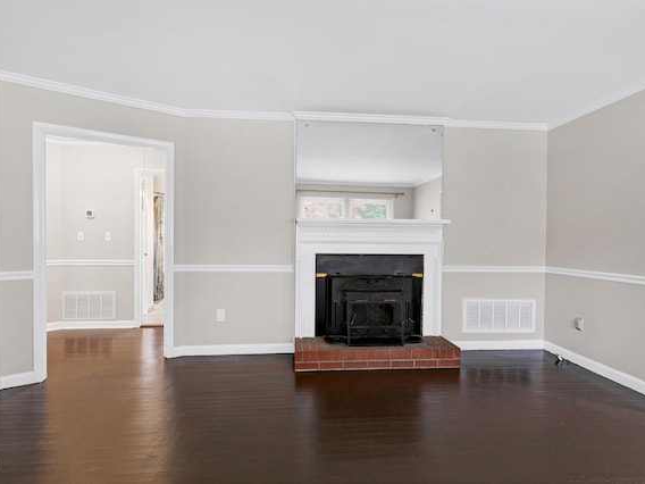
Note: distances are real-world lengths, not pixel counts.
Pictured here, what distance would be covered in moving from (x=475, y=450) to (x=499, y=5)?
2.40 m

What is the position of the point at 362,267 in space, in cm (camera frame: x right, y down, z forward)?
(41, 26, 375)

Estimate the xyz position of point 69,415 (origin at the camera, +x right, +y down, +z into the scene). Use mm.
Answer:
(-1670, 1144, 2423)

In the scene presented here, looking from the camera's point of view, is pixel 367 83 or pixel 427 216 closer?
pixel 367 83

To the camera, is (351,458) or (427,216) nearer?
(351,458)

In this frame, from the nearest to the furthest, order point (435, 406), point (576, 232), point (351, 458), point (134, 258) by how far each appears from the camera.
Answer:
point (351, 458), point (435, 406), point (576, 232), point (134, 258)

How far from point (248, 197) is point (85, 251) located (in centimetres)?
251

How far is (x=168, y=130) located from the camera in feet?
11.3

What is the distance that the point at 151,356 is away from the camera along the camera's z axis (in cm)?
362

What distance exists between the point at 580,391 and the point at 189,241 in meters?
3.58

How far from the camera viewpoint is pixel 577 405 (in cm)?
265

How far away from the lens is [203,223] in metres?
3.58

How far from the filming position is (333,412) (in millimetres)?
2485

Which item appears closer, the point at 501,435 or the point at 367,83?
the point at 501,435

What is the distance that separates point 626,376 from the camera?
9.77ft

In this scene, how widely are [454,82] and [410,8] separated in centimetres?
109

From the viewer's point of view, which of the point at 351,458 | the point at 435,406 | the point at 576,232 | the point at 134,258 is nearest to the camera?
the point at 351,458

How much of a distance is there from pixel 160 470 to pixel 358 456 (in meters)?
1.03

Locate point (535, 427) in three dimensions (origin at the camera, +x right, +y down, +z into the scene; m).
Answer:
(1.34, 1.17, 2.32)

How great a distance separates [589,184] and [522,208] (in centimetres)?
65

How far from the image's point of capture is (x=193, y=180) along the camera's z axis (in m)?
3.55

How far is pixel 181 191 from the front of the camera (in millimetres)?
3523

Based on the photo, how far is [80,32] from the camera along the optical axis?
219 centimetres
